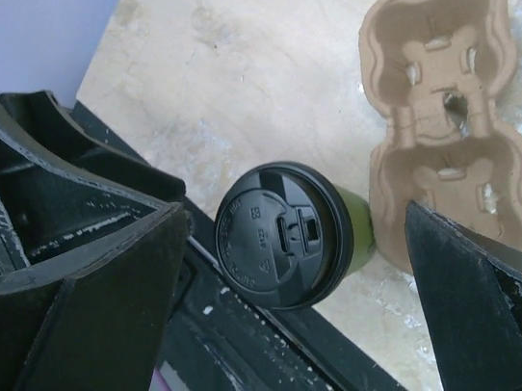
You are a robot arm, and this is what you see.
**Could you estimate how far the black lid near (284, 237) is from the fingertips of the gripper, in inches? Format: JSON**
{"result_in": 2.7}

